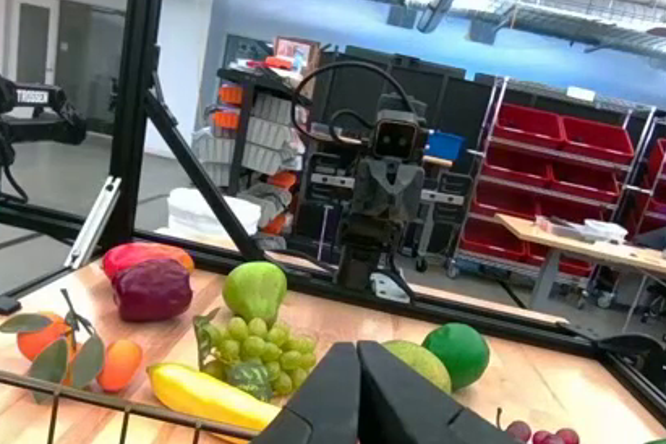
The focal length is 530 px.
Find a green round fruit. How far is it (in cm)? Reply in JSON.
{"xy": [456, 342], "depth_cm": 54.0}
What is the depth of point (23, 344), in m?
0.43
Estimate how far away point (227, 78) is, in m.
2.62
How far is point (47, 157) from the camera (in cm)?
516.2
